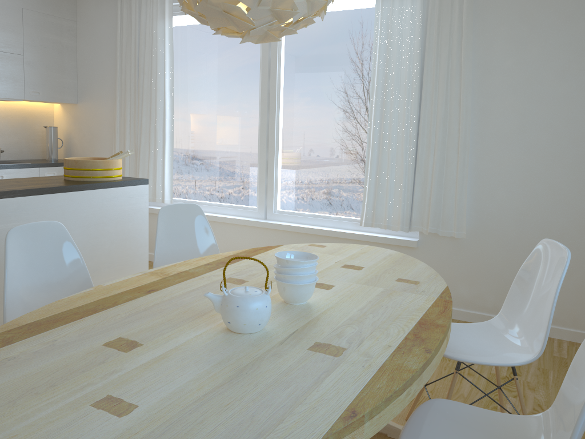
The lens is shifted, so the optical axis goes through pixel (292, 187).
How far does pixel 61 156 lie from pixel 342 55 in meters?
3.38

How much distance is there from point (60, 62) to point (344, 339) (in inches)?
190

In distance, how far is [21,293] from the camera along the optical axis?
1.98m

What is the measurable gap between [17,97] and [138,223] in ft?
7.39

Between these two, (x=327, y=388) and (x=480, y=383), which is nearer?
(x=327, y=388)

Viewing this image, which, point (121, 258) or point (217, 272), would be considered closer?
point (217, 272)

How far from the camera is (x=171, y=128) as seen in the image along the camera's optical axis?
4745 millimetres

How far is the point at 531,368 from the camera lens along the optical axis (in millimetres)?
2893

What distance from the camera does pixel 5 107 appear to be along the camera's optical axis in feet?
16.7

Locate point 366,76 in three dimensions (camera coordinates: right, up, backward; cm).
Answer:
(58, 86, -394)

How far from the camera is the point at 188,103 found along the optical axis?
4.78 metres

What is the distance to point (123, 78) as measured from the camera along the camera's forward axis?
4.94 meters

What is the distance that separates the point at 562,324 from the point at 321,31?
2.76 m

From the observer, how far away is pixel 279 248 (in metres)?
2.52

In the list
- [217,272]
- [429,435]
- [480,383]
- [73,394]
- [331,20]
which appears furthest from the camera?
[331,20]

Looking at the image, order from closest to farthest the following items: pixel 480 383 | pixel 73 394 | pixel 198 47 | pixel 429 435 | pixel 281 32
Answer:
1. pixel 73 394
2. pixel 429 435
3. pixel 281 32
4. pixel 480 383
5. pixel 198 47

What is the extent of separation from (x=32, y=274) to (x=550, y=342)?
3.07 m

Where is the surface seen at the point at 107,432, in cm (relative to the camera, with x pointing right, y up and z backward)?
(-35, -46, -94)

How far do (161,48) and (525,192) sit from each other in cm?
334

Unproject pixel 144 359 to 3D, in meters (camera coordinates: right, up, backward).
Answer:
(-0.37, -0.42, -1.25)

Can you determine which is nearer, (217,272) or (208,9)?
(208,9)

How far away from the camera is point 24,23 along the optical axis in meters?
4.78

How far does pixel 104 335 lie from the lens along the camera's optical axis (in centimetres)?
139
